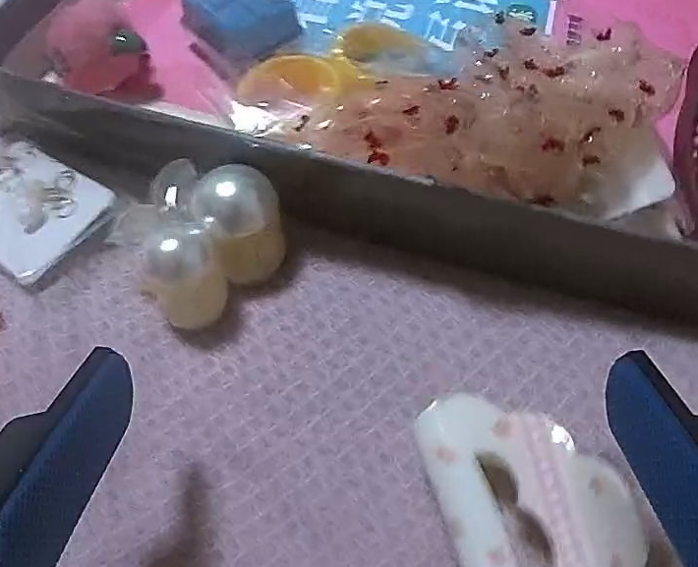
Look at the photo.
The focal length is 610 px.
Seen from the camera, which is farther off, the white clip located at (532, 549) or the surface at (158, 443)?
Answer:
the surface at (158, 443)
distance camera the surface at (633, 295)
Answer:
0.15 meters
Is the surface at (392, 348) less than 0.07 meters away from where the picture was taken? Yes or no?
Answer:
no
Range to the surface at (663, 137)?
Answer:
0.20 meters
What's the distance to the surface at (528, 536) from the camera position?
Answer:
0.12 meters
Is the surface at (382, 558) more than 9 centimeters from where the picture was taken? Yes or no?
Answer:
yes
